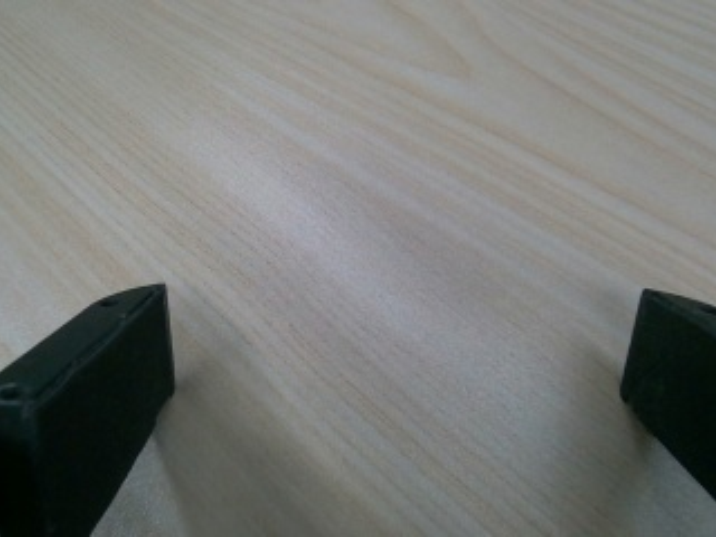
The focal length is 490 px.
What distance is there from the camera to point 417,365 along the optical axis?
10.1 cm

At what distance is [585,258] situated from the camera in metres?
0.11

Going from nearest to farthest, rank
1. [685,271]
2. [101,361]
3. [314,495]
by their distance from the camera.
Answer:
[101,361], [314,495], [685,271]

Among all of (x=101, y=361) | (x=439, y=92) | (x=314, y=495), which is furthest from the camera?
(x=439, y=92)

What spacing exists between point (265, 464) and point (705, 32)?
6.86 inches

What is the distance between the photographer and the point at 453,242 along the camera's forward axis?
11.4 cm

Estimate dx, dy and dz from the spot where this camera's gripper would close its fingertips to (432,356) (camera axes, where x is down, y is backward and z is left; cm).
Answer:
(1.2, 1.1, -0.9)

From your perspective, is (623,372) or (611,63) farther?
(611,63)

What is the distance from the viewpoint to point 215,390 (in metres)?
0.10

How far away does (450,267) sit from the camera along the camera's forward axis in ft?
0.36

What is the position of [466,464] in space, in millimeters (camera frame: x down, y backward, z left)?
(37, -92, -20)

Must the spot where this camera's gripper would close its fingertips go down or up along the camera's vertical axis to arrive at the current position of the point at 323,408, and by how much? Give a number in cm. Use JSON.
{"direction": "down", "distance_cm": 2.1}

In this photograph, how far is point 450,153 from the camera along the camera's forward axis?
127 millimetres

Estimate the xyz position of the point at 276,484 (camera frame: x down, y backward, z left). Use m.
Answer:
(0.040, -0.090, 0.015)

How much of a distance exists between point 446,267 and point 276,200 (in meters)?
0.04

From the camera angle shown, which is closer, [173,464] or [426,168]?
[173,464]

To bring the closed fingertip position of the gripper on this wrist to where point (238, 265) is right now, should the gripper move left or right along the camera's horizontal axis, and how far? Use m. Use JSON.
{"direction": "left", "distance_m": 0.034}

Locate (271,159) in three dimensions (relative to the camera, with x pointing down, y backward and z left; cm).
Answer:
(-2.8, -12.5, 2.2)

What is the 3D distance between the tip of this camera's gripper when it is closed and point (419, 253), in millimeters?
12

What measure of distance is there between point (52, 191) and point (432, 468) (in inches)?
4.38

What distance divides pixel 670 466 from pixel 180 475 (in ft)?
0.30

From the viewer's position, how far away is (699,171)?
0.12 meters

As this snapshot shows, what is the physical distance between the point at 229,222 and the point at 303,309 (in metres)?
0.03

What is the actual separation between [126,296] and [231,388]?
0.103 ft

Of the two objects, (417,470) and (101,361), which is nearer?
(101,361)

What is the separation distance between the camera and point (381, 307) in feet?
0.35

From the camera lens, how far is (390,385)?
0.323 feet
